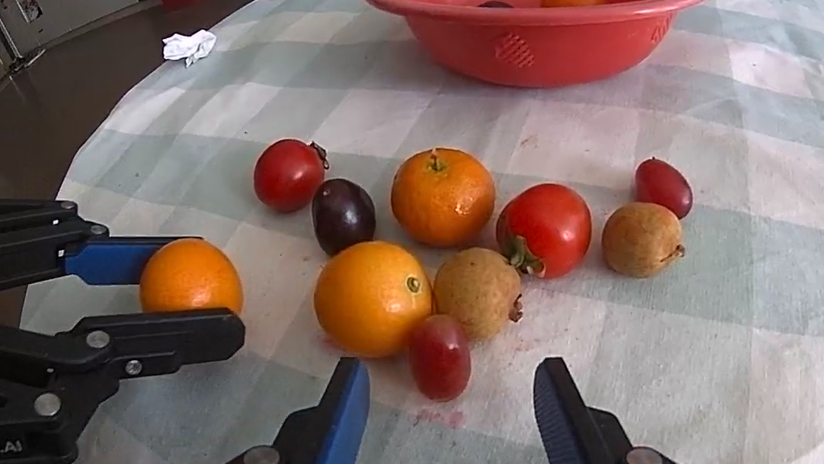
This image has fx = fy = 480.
To move the view from the brown fruit at (641, 240) over to the small red fruit at (439, 353), should the camera pan left or right?
[a] right
[b] left
b

Sweeping the small red fruit at (439, 353) farther from the brown fruit at (641, 240): fingers go on which side of the small red fruit at (439, 353), left or right, in the camera view?
[a] right
[b] left
a

Which thirds line could the red tomato at (546, 223) reach without crossing the centre of the frame: left or right?
[a] left
[b] right
b

